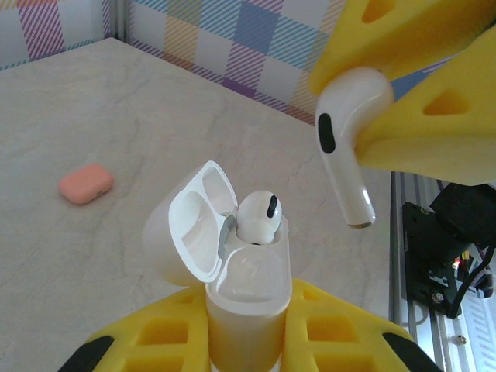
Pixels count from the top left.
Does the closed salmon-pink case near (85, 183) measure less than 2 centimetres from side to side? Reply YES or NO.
NO.
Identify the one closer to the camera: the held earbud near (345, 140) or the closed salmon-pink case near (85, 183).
held earbud
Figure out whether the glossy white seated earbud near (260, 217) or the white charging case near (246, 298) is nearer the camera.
white charging case
